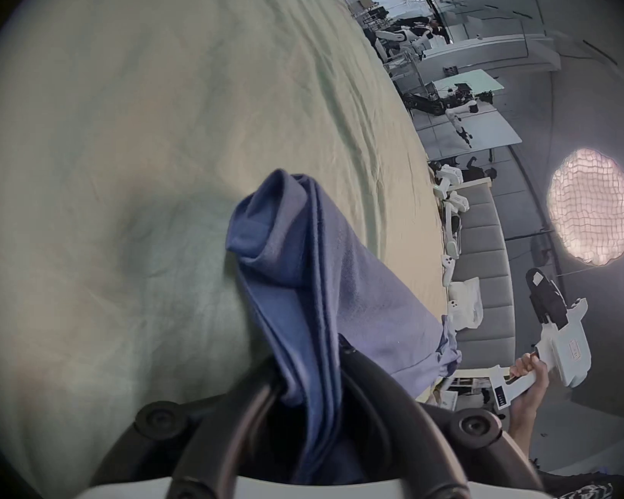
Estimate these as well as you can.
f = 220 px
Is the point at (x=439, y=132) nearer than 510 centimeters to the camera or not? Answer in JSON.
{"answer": true}
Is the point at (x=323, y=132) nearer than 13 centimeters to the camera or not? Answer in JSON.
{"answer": false}
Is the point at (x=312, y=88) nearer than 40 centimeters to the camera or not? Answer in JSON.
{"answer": true}
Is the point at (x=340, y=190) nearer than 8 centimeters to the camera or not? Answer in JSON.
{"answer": false}
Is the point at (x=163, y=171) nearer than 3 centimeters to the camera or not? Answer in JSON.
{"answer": false}
